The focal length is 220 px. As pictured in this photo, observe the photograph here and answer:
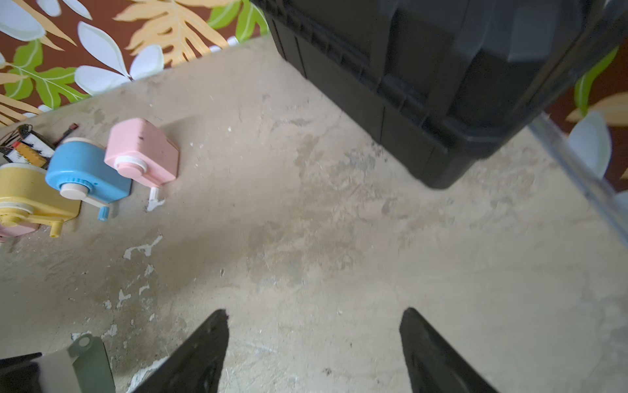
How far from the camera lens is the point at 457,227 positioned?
25.4 centimetres

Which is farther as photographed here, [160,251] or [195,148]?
[195,148]

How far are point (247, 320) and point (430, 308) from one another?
0.20m

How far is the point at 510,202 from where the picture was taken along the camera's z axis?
0.835 feet

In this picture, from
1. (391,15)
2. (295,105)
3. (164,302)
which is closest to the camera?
(391,15)

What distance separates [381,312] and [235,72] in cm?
46.9

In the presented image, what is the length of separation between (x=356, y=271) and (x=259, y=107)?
0.30m

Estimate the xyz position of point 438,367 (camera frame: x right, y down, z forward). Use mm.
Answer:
(39, 49, 68)

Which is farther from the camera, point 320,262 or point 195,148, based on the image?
point 195,148

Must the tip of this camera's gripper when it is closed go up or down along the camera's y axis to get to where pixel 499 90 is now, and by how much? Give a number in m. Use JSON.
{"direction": "up", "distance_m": 0.115}

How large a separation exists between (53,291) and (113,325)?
0.13 metres

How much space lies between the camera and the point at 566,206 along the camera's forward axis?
243mm

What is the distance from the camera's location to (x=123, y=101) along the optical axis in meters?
0.48

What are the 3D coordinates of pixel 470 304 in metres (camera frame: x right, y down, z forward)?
(0.160, 0.102, 0.223)

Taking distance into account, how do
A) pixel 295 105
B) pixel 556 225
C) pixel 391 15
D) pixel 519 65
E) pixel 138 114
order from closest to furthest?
pixel 519 65 < pixel 391 15 < pixel 556 225 < pixel 295 105 < pixel 138 114

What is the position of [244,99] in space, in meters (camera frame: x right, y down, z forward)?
(-0.126, -0.168, 0.410)

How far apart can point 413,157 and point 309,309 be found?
0.654 feet

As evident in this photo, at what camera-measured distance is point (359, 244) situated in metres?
0.27

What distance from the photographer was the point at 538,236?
0.774 feet

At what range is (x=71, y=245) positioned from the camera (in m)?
0.34

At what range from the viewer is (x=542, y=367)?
0.20 m

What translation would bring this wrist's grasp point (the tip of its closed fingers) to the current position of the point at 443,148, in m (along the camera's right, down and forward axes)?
(0.110, -0.088, 0.091)

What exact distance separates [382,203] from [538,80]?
17.0 centimetres

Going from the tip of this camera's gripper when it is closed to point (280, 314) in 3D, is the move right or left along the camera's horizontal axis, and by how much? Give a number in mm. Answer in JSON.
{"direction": "left", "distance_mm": 37}

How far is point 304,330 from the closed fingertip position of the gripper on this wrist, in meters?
0.17

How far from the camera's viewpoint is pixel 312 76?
36.9cm

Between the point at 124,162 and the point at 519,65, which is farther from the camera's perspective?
the point at 124,162
